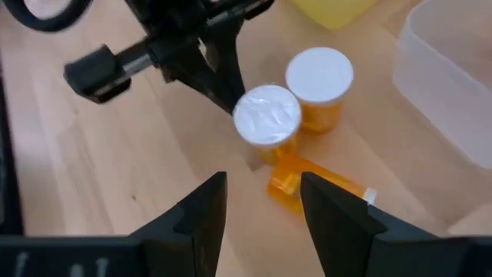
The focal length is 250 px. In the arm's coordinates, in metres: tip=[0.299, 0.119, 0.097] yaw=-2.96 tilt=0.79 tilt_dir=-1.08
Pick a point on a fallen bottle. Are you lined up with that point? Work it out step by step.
Fallen bottle: at (288, 179)
Going straight down, the gripper lands at: (293, 204)
Offset right in the image ≈ -0.002 m
Offset up in the image ≈ 0.019 m
Image right, in the arm's axes = (cos(yaw), sin(yaw)) = (cos(-2.96), sin(-2.96)) = (-0.984, -0.181)
Image up, in the arm's axes = (-sin(yaw), cos(yaw)) = (0.181, -0.984)
Move = offset right × image right + offset up × image up = -0.002 × (-0.984, -0.181) + 0.019 × (0.181, -0.984) = (0.005, -0.018) m
Goal = tip + move = (0.299, 0.119) + (0.005, -0.018) = (0.304, 0.101) m
Length of the move = √(0.005² + (-0.018)²) = 0.019 m
Lined up (within 0.02 m)? 0.019 < 0.02, so yes
